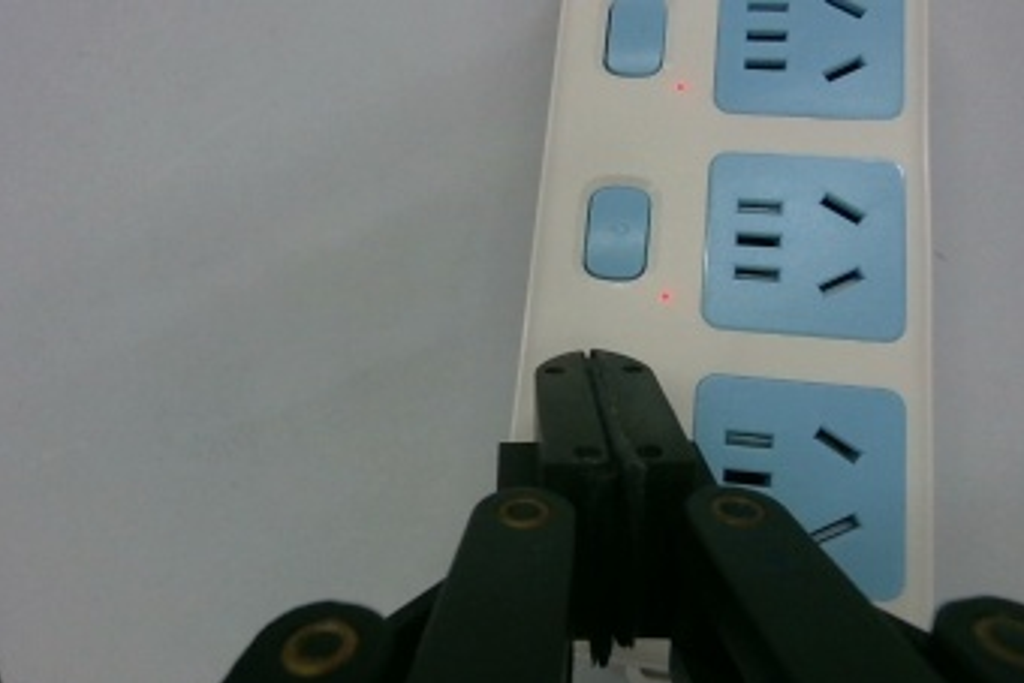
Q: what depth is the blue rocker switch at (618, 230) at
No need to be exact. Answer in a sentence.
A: Measured from the camera, the blue rocker switch at (618, 230) is 12 cm away.
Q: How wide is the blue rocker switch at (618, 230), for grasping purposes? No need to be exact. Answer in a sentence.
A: To fit around the blue rocker switch at (618, 230), the fingers should spread 1 cm.
